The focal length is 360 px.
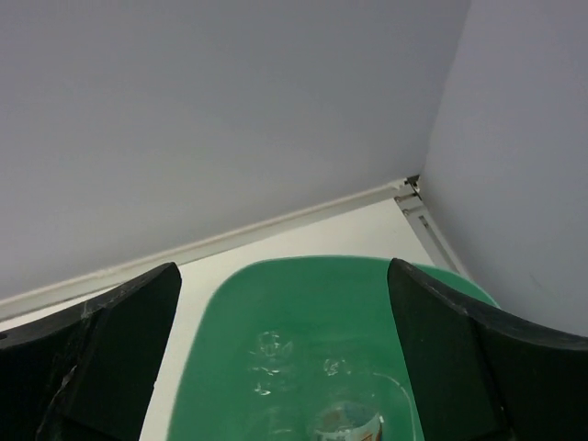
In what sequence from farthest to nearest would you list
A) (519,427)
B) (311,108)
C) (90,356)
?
(311,108) > (90,356) > (519,427)

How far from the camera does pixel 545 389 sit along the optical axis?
2.18 inches

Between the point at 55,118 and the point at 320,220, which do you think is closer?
the point at 55,118

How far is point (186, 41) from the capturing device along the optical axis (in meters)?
0.35

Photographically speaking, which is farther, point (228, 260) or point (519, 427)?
point (228, 260)

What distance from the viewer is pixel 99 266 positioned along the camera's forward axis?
1.917 ft

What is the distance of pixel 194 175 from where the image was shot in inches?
19.15

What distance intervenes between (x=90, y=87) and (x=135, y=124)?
5.7cm

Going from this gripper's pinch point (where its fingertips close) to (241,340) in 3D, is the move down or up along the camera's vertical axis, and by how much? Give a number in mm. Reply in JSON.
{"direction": "down", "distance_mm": 75}

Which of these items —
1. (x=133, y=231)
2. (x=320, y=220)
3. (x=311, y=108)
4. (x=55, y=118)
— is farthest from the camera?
(x=320, y=220)

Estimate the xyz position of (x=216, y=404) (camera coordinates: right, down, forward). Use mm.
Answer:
(-56, 129, 255)

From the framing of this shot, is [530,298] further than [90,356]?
Yes

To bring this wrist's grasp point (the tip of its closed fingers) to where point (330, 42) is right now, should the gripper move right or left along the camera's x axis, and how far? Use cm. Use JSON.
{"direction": "right", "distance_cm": 4.2}

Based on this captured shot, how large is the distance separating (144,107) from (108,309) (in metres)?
0.35

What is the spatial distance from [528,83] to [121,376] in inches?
17.12

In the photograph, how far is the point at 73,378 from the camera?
0.08 metres

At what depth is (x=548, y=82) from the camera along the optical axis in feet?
1.13

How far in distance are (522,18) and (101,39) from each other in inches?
15.88

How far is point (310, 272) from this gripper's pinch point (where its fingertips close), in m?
0.14

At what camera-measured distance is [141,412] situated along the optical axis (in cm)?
11.4

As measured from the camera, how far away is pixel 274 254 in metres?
0.59

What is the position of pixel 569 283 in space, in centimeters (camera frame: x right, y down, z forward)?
(29.4, 6.5, 38.5)

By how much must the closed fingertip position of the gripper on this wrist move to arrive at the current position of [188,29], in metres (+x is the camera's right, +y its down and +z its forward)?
(-0.096, -0.203, 0.192)

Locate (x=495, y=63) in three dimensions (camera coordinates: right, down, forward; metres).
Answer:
(0.226, -0.180, 0.406)

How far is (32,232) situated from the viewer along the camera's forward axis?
0.49 m

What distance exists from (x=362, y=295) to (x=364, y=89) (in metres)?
0.27

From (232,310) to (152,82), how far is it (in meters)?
0.25
